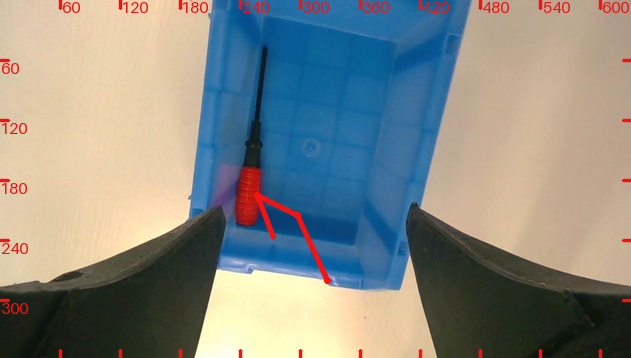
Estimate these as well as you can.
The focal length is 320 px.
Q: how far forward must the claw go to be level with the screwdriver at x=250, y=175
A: 0.111m
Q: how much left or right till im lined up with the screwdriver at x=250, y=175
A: Left: 0.062m
